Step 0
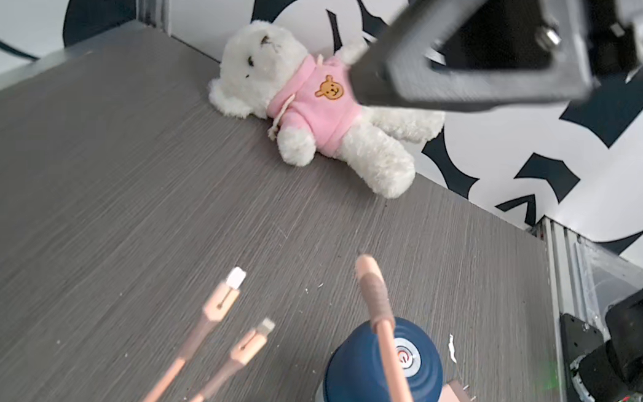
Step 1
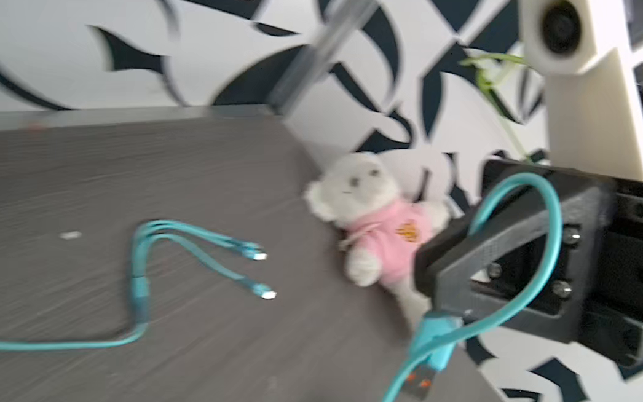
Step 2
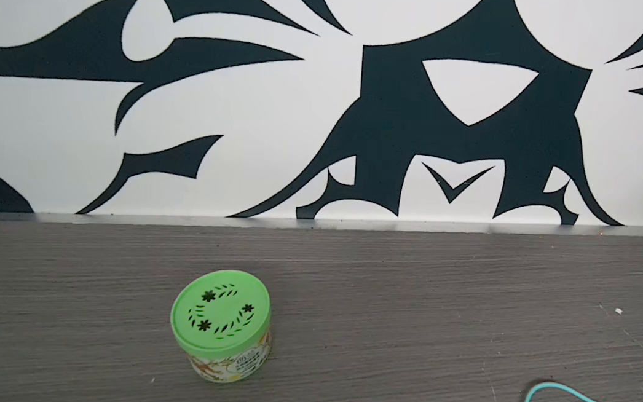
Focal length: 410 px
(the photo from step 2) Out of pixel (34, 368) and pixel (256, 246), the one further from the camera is pixel (256, 246).
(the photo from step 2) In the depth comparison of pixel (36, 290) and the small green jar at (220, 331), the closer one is the small green jar at (220, 331).
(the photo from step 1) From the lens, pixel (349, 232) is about 63.6 centimeters away.
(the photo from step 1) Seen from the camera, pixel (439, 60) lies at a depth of 66.4 centimeters.
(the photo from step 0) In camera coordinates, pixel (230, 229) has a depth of 48.8 centimeters.
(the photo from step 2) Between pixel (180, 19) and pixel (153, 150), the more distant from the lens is pixel (153, 150).
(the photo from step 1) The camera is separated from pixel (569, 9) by 13.8 centimeters.
